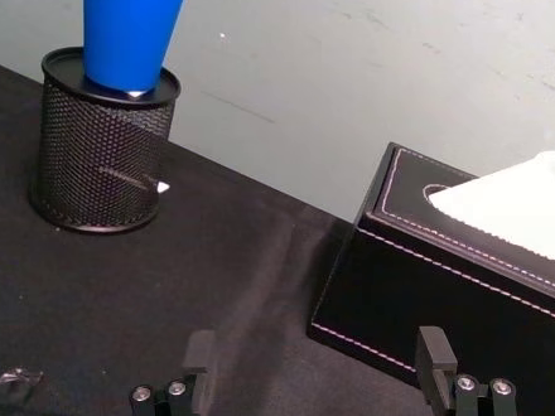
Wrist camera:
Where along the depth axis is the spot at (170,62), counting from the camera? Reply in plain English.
It's about 73.3cm away.
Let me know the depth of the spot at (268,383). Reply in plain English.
I'd estimate 27.1cm.
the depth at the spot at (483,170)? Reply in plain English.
64.3cm.
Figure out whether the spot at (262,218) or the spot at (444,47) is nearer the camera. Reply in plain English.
the spot at (262,218)
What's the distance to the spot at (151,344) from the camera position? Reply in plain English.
Approximately 27.0cm.
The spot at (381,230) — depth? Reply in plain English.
Estimated at 25.8cm.
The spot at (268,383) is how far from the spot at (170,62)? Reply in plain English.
About 57.9cm apart.
